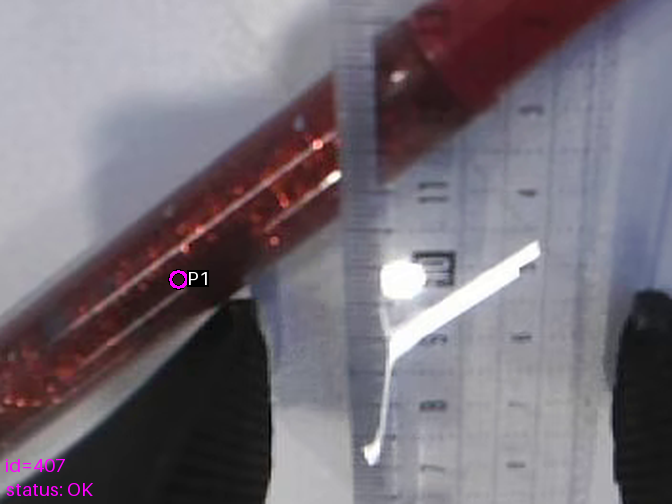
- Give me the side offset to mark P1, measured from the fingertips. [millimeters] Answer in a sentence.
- Relative to the jaws, the side-to-side position of mark P1 is 31 millimeters left.
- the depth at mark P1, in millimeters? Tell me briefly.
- The camera is separated from mark P1 by 114 millimeters.
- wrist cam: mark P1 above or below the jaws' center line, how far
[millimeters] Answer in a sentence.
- Viewed through the wrist-mounted camera, mark P1 is displaced vertically from the gripper's boresight by 9 millimeters up.
